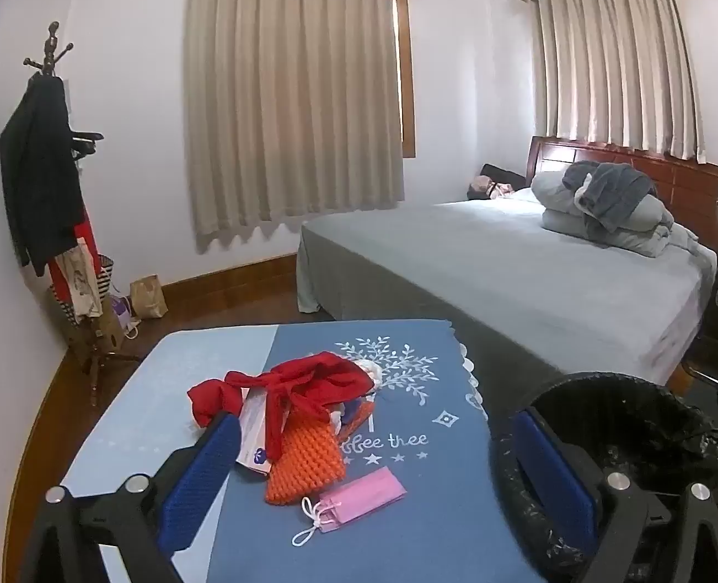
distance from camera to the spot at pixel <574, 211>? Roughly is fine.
140cm.
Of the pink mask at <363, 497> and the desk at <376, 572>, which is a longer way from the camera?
The pink mask.
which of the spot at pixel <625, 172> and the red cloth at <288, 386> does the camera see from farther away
The spot at pixel <625, 172>.
